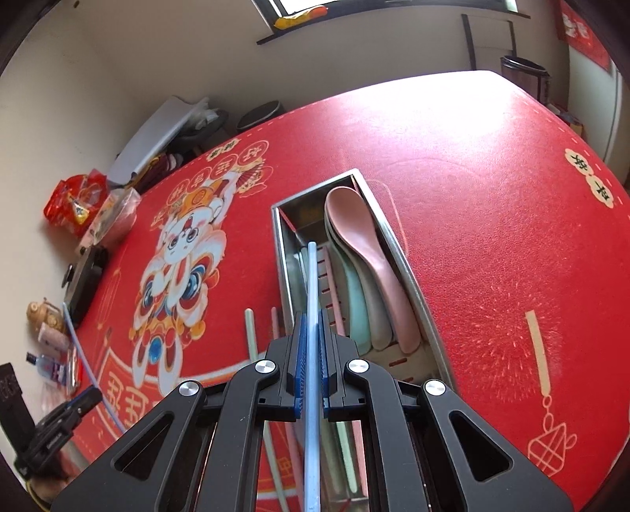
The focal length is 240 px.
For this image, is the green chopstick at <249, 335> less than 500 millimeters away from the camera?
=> yes
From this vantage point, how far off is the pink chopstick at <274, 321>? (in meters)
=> ~0.217 meters
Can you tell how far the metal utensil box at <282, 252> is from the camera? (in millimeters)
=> ~207 millimeters
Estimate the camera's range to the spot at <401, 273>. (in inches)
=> ~6.3 inches
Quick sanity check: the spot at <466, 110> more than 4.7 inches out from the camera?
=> yes
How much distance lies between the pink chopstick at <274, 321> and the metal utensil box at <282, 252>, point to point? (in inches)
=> ~2.5 inches
